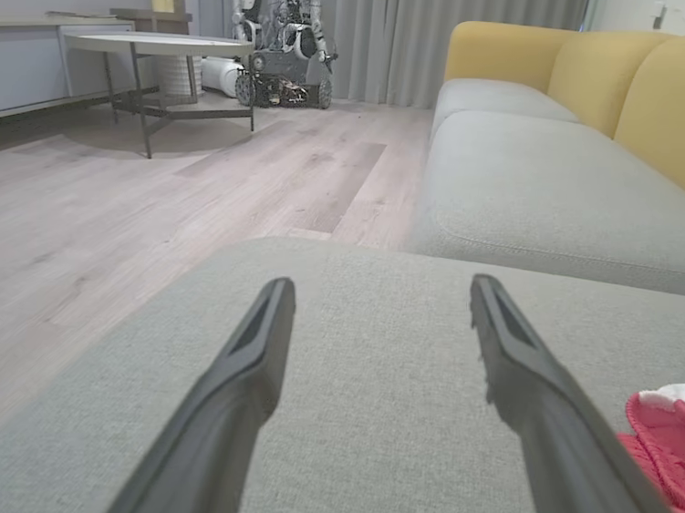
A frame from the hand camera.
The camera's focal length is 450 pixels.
1. If I'm looking through this camera, how far away is the surface at (318,133)? [mm]
2574 mm
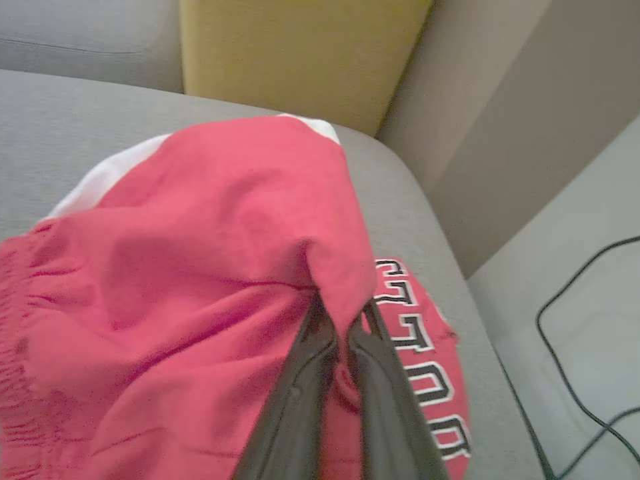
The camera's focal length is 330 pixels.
2. If I'm looking through this camera, how far away is the surface at (616,185)? [mm]
434 mm
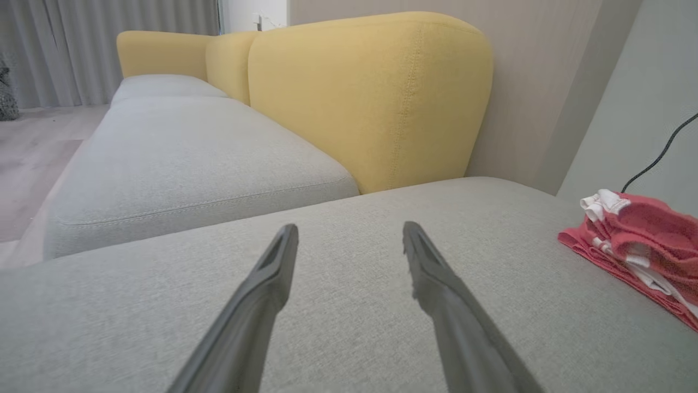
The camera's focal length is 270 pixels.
3. If I'm looking through this camera, how far away is the surface at (271,24)? [mm]
1714 mm
